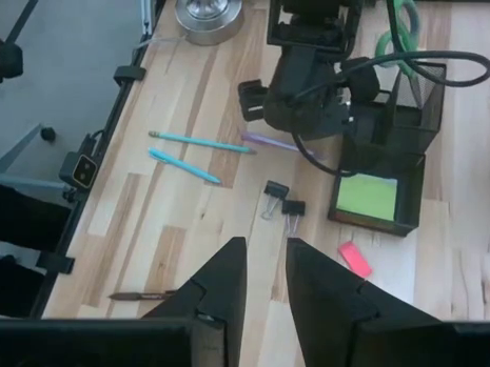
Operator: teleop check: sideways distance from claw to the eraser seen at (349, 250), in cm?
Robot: right by 14.5
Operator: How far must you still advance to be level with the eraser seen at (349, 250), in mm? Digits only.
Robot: 305
